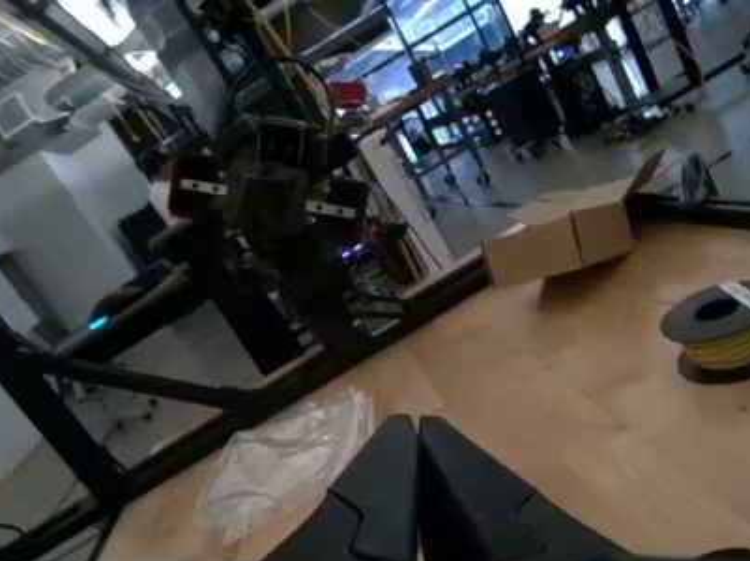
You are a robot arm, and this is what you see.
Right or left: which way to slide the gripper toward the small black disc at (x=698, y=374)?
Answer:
Confirmed: right.
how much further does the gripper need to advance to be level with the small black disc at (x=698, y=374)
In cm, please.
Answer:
The small black disc at (x=698, y=374): 25.8 cm.
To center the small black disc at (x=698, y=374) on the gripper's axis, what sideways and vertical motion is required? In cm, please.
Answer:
Move 21.4 cm to the right and 10.2 cm down.
